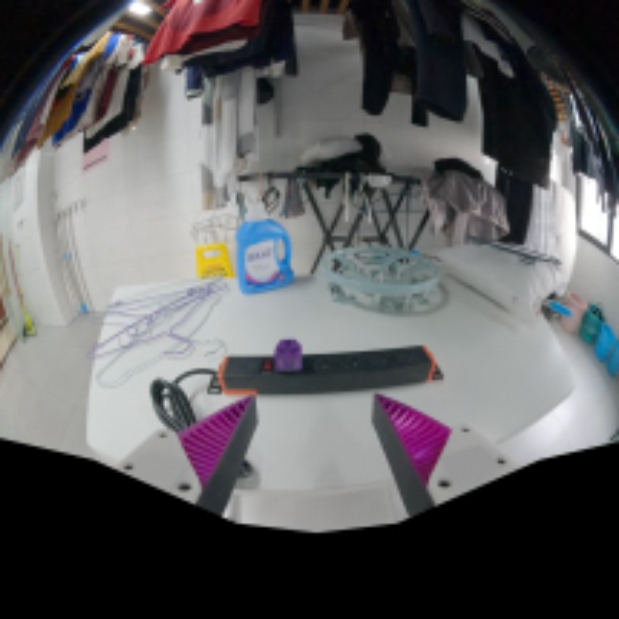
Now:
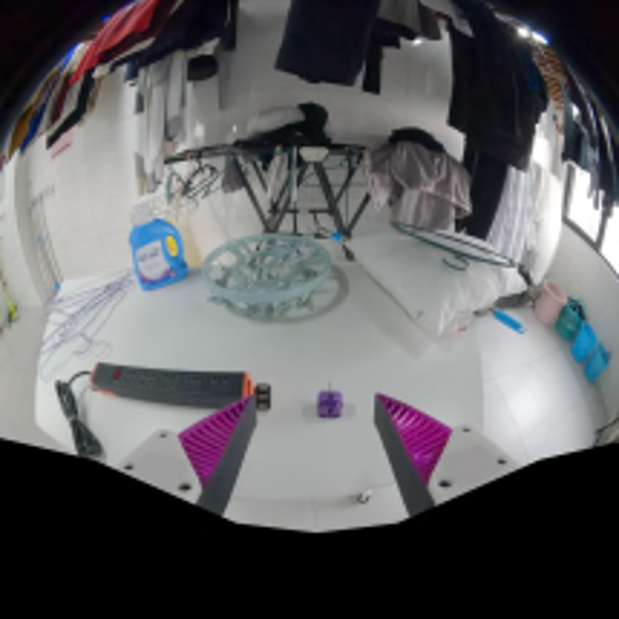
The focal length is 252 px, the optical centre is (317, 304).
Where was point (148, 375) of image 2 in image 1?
[317, 358]
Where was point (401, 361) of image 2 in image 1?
[510, 336]
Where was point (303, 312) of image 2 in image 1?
[424, 307]
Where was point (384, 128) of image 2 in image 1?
[425, 159]
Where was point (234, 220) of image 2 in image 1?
hidden
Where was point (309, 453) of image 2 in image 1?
[487, 403]
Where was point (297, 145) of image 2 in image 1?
[363, 172]
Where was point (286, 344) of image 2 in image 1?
[426, 330]
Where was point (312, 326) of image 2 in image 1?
[438, 317]
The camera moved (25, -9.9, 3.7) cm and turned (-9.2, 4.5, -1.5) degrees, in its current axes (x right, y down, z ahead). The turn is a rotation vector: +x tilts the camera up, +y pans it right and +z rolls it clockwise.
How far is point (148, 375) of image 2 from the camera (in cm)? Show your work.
In image 1: (317, 358)
Lens distortion: too large to triangulate
Estimated depth ~ 33.5 cm
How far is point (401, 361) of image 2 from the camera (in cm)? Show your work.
In image 1: (510, 336)
Lens distortion: too large to triangulate
Estimated depth ~ 45.7 cm
